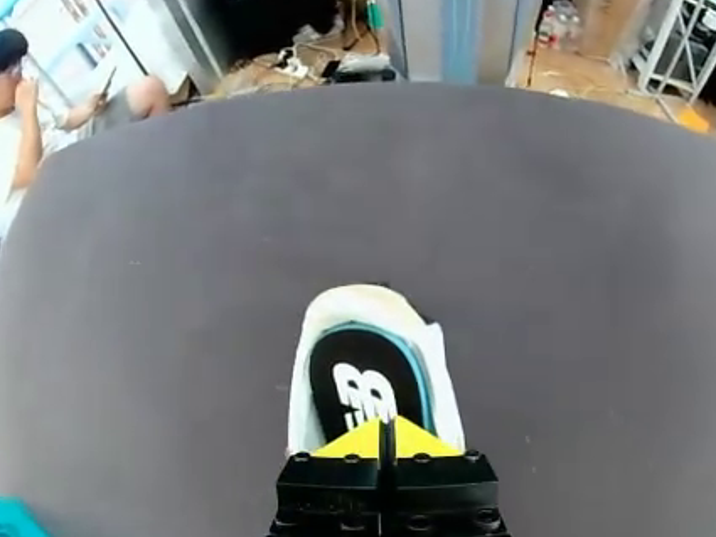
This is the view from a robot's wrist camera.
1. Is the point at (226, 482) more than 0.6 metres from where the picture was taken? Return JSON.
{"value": false}
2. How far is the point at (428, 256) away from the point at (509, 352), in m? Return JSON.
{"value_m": 0.102}
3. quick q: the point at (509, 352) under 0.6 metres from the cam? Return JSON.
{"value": true}
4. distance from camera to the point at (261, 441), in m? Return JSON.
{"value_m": 0.251}
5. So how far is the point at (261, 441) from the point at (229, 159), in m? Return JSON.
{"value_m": 0.303}
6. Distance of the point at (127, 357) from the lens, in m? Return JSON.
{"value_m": 0.306}
